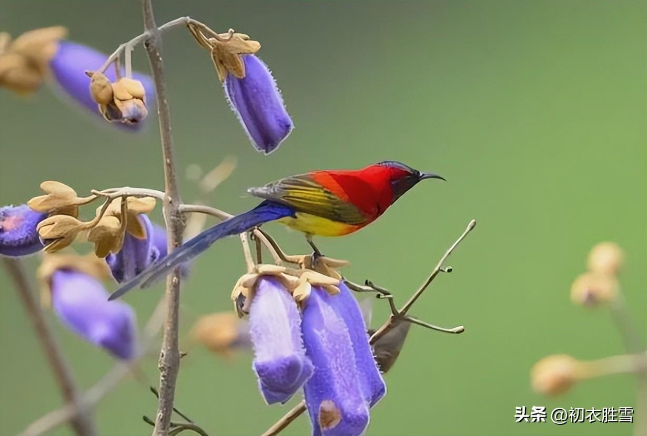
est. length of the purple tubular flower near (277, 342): 4.3 cm.
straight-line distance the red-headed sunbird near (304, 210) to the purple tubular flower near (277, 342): 6.7 cm.
